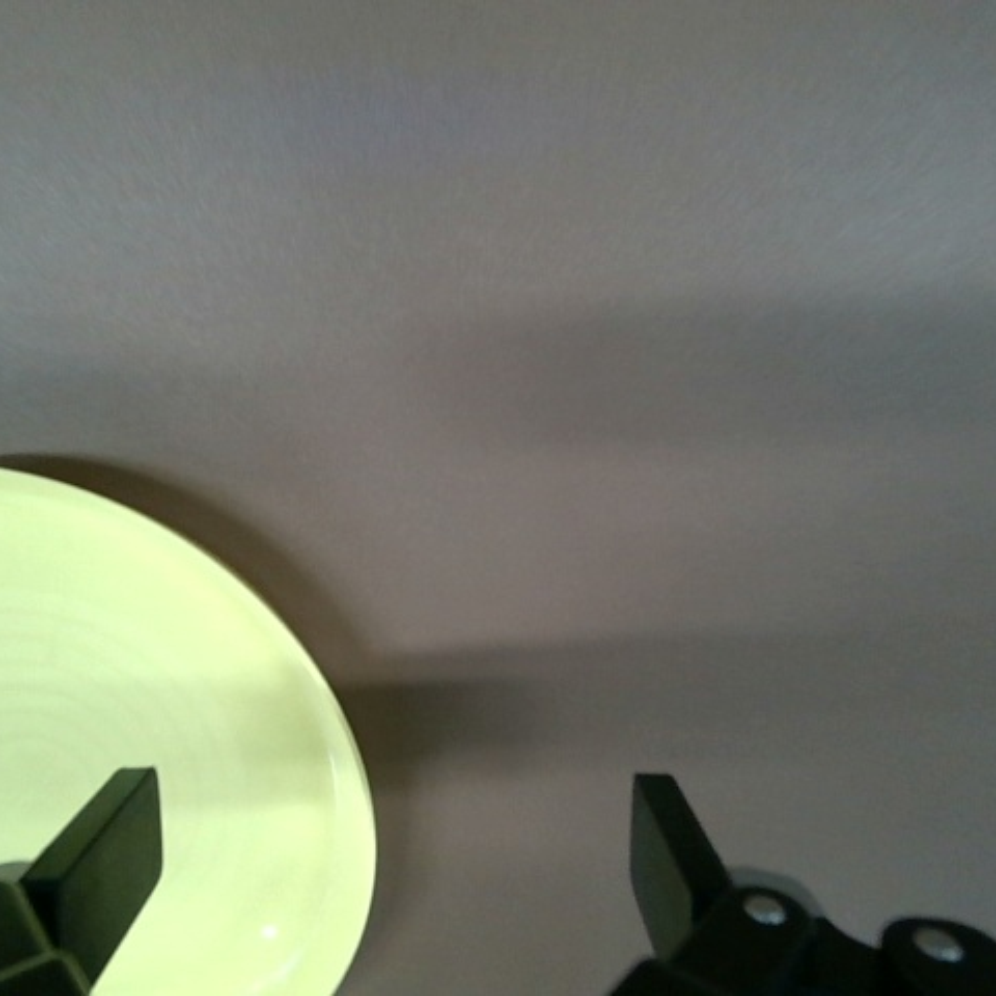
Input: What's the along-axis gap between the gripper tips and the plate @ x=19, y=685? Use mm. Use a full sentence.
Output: Depth-wise, along the approach, the plate @ x=19, y=685 lies in front of the fingers by 32 mm.
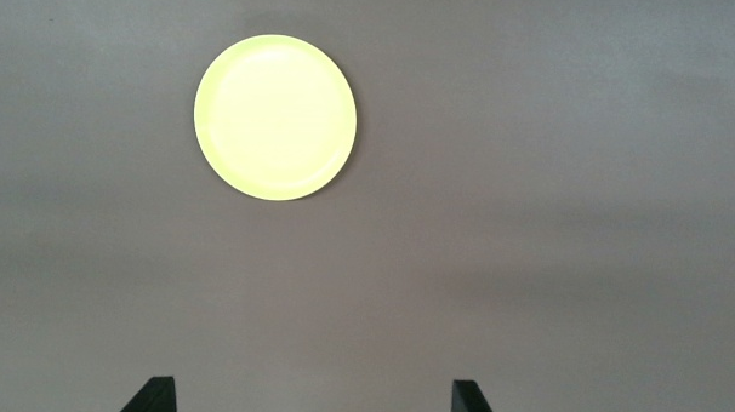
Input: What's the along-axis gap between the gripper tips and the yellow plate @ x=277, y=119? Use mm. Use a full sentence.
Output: Depth-wise, along the approach, the yellow plate @ x=277, y=119 lies in front of the fingers by 399 mm.
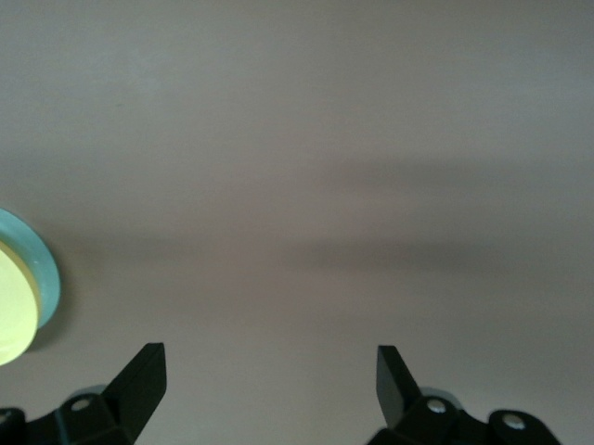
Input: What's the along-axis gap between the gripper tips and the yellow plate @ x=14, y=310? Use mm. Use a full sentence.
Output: Depth-wise, along the approach, the yellow plate @ x=14, y=310 lies in front of the fingers by 220 mm.
